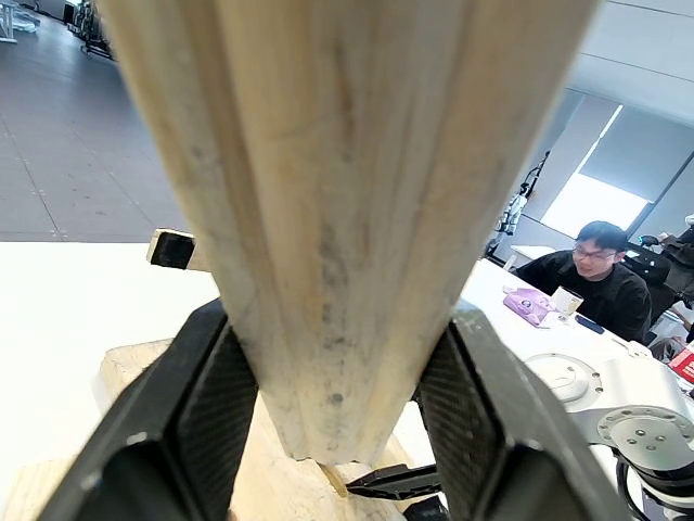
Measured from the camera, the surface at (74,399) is 26 cm away.
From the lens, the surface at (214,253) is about 5 cm away.
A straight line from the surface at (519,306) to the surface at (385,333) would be 108 cm long.
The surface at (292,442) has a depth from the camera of 10 cm.
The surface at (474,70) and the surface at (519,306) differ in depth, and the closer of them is the surface at (474,70).
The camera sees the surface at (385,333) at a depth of 6 cm.
